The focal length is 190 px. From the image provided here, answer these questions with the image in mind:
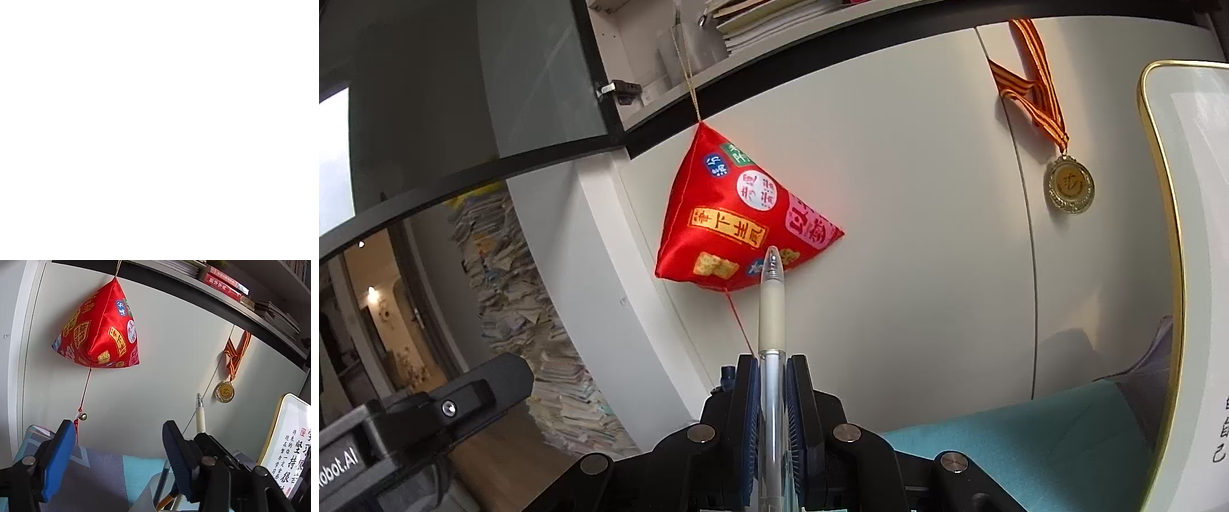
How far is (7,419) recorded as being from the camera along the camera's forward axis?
400 millimetres

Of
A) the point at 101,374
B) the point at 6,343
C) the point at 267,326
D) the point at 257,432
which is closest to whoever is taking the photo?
the point at 6,343

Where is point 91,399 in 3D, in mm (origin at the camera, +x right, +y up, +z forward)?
(-175, -39, 491)

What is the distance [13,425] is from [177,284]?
0.625 m

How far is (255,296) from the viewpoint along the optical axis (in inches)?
30.57

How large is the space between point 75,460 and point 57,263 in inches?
16.73

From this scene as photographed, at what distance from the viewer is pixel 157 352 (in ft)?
1.548

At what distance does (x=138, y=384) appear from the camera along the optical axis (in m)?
0.499

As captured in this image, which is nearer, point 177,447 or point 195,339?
point 177,447

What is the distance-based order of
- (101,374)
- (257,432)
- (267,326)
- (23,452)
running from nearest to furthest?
(23,452) < (101,374) < (267,326) < (257,432)

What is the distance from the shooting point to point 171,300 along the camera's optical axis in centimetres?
42.4

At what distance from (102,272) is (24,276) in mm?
183

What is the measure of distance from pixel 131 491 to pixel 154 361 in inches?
12.58

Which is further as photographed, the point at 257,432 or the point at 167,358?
the point at 257,432

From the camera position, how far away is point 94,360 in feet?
0.967

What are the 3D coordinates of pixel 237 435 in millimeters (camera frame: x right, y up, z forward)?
(338, -198, 689)

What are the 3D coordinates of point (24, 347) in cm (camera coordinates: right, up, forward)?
(-33.0, 9.9, 38.7)

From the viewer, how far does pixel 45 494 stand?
60 mm

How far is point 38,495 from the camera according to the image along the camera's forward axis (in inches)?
2.29

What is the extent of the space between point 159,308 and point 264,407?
21.81 inches

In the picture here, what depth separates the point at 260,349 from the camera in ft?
1.771

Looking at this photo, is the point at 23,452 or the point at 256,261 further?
the point at 256,261

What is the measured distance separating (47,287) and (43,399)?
1.013 feet
